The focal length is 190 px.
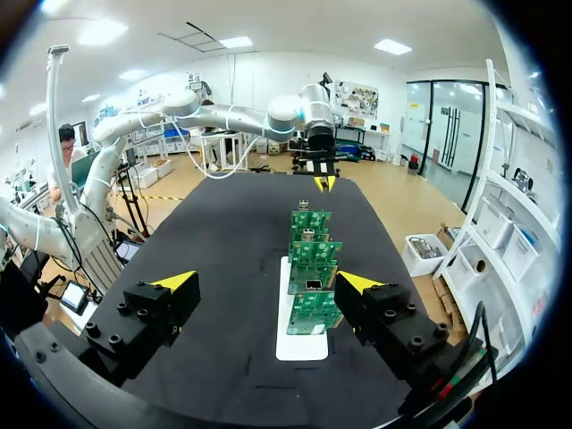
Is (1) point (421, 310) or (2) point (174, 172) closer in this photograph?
(1) point (421, 310)

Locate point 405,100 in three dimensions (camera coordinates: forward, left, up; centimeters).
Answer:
(319.0, -317.0, 263.8)

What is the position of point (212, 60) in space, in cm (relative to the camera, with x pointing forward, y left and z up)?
(316.1, 142.8, 342.1)

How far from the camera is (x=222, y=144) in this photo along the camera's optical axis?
2718mm

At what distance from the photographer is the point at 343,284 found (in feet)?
0.313

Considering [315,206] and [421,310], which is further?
[315,206]

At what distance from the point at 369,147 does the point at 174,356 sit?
458.6 centimetres

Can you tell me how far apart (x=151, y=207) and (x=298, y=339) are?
2409 millimetres

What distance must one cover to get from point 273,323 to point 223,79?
459.5 cm

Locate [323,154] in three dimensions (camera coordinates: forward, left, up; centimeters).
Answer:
(48.5, -13.1, 14.9)

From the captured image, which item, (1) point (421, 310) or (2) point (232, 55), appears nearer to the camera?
(1) point (421, 310)

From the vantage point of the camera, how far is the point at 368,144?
386.3cm

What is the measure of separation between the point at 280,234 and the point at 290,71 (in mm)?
4158

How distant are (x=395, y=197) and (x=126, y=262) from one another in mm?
3022

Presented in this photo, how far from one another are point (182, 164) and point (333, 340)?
3.921 meters

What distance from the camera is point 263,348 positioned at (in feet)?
0.756

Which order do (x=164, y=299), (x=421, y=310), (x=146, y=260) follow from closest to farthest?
(x=164, y=299) → (x=421, y=310) → (x=146, y=260)

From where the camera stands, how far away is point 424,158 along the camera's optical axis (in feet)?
9.965

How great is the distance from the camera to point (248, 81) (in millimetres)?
3458

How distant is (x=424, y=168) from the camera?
3124 millimetres

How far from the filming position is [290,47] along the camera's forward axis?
9.575ft

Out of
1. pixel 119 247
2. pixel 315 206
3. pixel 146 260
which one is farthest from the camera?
pixel 119 247

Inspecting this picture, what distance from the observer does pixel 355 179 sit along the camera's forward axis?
9.207ft
